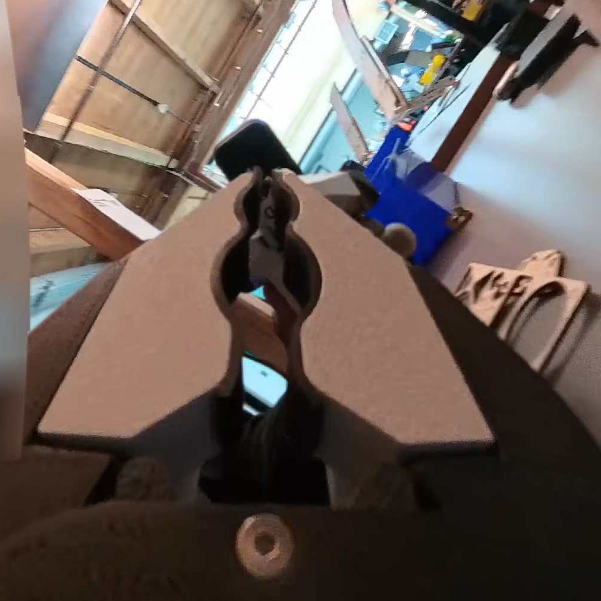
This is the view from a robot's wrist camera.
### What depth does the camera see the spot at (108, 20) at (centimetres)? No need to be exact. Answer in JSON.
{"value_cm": 368}

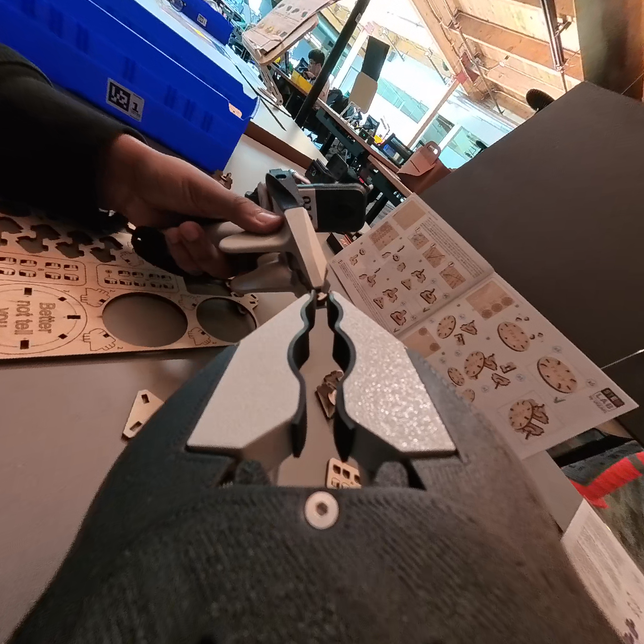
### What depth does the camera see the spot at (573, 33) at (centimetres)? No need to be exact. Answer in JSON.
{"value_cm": 352}

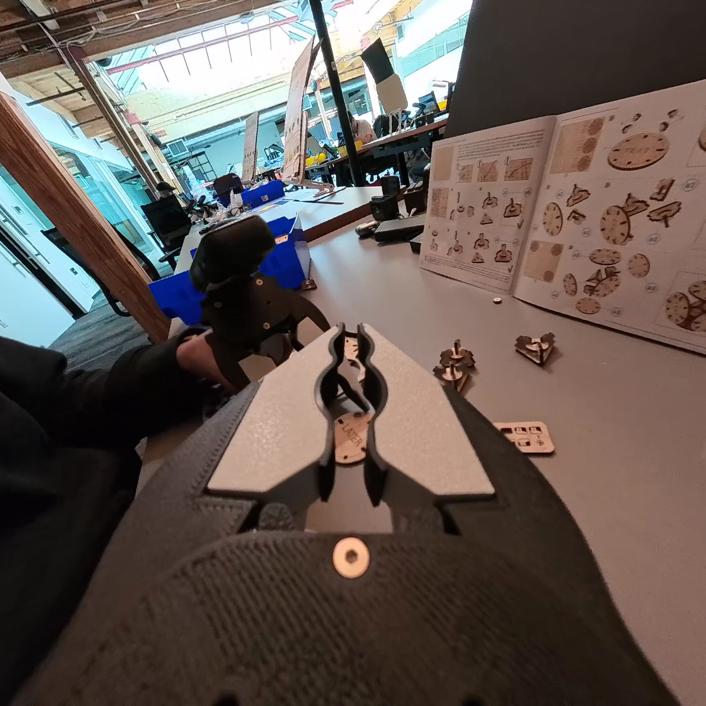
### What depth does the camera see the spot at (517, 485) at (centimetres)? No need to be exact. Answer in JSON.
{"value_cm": 7}

